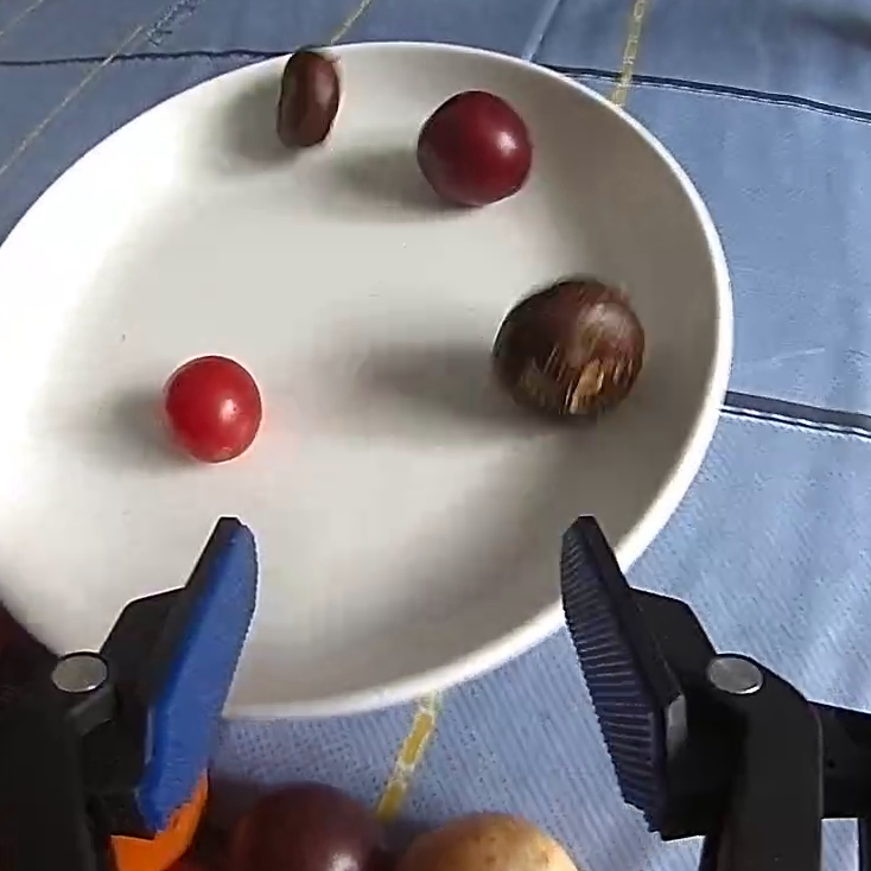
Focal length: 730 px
**Judging by the image, how wide do you think the red cherry tomato at (213, 405) is? (in millimetres) Roughly is fine.**
Maybe 28 millimetres.

**Tell me the distance from the camera to the white plate. (in millimetres) Roughly is fine.**
Close to 200 millimetres.

